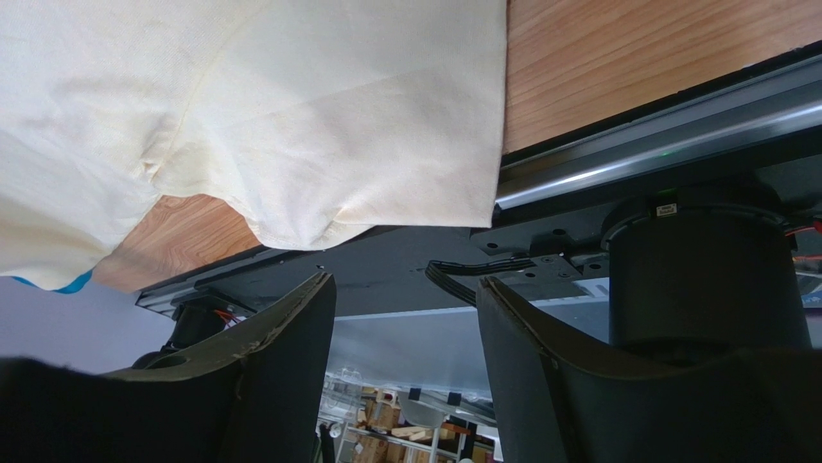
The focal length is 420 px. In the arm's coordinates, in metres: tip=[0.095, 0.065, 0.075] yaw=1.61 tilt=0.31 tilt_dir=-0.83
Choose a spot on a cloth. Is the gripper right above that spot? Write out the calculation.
Cloth: at (309, 110)
Where the gripper would land: (439, 142)
Error right in the image ≈ -0.059 m
Error up in the image ≈ 0.005 m
Image right, in the arm's axes = (cos(yaw), sin(yaw)) = (cos(1.61), sin(1.61)) = (-0.039, 0.999)
Image up, in the arm's axes = (-sin(yaw), cos(yaw)) = (-0.999, -0.039)
Move = error right · image right + error up · image up = -0.059 · (-0.039, 0.999) + 0.005 · (-0.999, -0.039) = (-0.003, -0.059) m
New position = tip + move = (0.095, 0.065) + (-0.003, -0.059) = (0.092, 0.006) m
Length of the move = √((-0.003)² + (-0.059)²) = 0.059 m
Lined up (within 0.02 m)? 0.059 ≥ 0.02, so no
